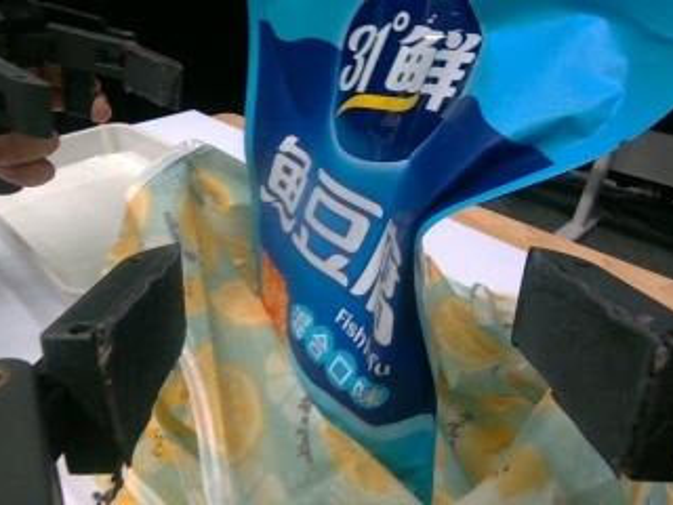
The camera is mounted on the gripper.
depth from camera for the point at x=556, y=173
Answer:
118 mm.
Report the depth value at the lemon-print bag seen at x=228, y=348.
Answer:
214 mm.
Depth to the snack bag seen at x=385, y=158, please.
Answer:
170 mm.
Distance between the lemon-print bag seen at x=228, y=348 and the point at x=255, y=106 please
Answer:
120 mm.
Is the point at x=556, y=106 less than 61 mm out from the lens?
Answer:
No.
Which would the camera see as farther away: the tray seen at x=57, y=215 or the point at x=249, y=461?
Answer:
The tray seen at x=57, y=215.
